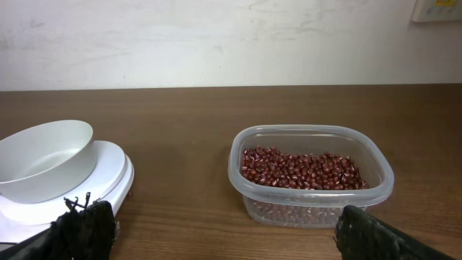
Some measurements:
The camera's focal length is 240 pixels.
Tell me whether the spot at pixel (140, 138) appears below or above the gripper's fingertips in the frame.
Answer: The spot at pixel (140, 138) appears above the gripper's fingertips in the frame.
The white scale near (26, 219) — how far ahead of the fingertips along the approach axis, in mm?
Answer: Something like 112 millimetres.
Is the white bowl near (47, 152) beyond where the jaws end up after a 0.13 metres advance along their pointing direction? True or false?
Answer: true
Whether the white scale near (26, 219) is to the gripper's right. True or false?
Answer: false
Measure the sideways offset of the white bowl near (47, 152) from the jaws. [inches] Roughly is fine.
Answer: Roughly 10 inches to the left for the white bowl near (47, 152).
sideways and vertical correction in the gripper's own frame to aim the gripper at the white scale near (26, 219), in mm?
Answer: Aligning the claw with the white scale near (26, 219) in the tool frame takes 217 millimetres to the left and 119 millimetres down.
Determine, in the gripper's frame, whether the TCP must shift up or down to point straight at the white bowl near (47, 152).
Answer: In gripper coordinates, the vertical direction toward the white bowl near (47, 152) is down.
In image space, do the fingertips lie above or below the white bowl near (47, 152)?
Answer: In the picture, the fingertips are below the white bowl near (47, 152).
